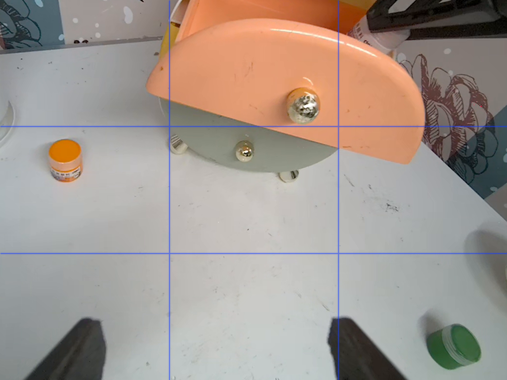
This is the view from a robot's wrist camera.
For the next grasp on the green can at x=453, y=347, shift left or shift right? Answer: Right!
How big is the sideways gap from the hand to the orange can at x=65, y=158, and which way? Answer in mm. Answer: I'd say 163 mm left.
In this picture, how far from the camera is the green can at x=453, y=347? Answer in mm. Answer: Maybe 327 mm.
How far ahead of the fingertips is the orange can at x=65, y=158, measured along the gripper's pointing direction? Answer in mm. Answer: Roughly 246 mm ahead of the tips.
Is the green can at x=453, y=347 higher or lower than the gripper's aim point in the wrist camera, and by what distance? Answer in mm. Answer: Approximately 228 mm down.
